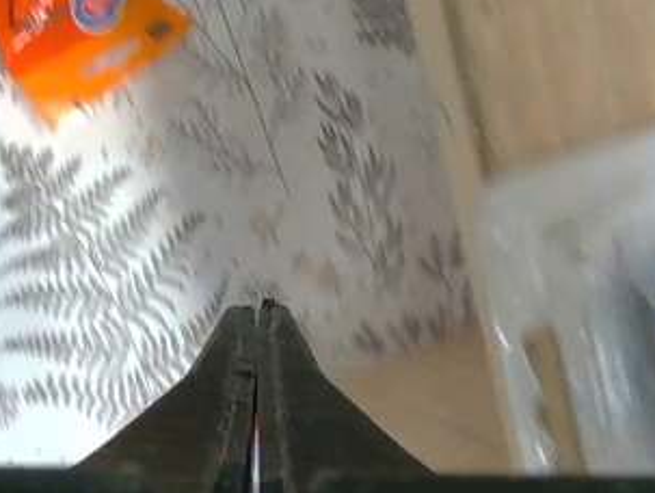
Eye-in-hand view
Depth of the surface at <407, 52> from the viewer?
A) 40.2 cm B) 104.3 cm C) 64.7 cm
A) 40.2 cm
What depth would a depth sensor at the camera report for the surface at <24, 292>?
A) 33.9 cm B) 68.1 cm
A) 33.9 cm
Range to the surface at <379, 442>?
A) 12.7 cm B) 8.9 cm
B) 8.9 cm
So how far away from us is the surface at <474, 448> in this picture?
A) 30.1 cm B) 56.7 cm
A) 30.1 cm
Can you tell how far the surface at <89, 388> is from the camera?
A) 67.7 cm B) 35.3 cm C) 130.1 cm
B) 35.3 cm
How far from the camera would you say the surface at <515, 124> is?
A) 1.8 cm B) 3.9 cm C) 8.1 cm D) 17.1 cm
D) 17.1 cm
